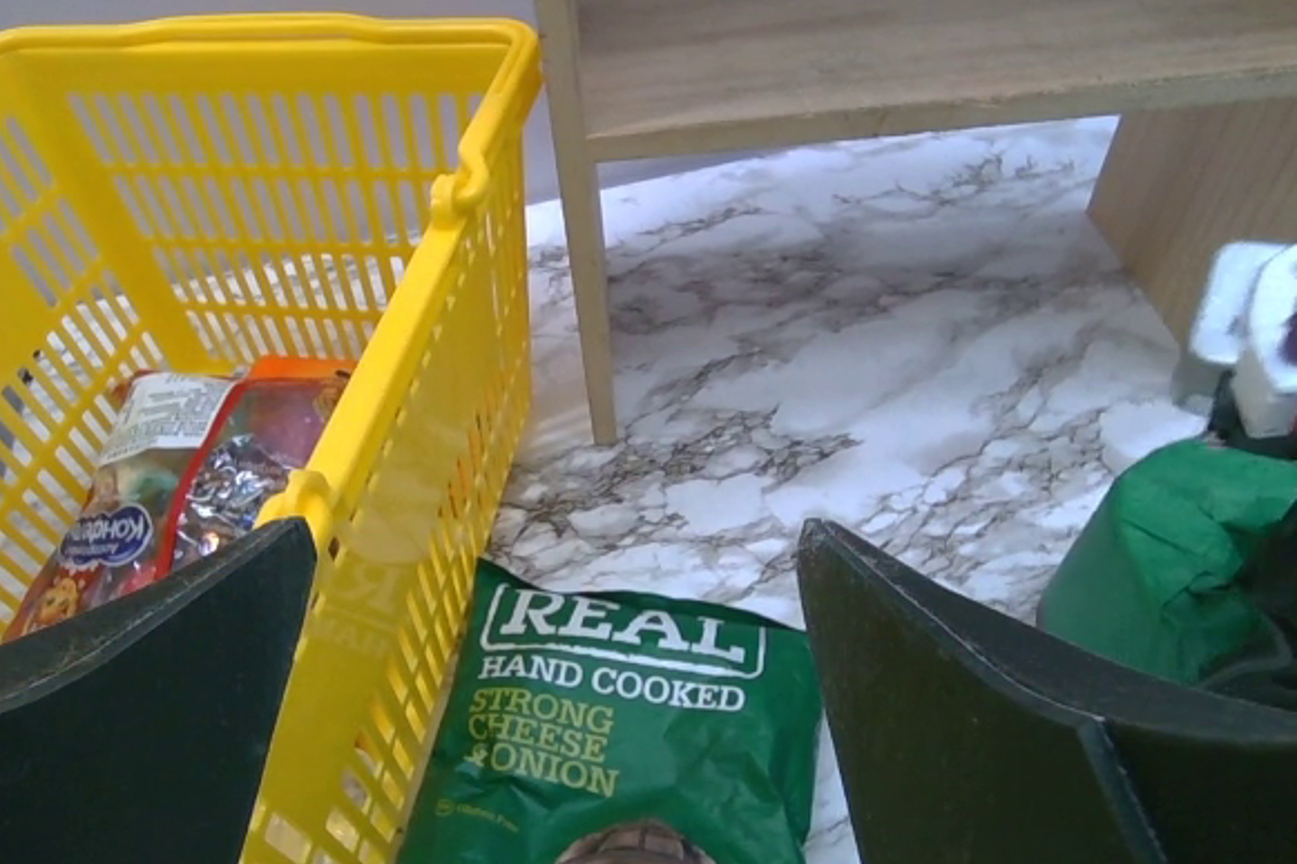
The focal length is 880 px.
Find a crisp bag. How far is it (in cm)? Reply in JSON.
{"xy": [617, 757], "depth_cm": 38.4}
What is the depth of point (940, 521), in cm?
49.4
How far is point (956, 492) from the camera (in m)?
0.51
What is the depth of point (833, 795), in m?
0.40
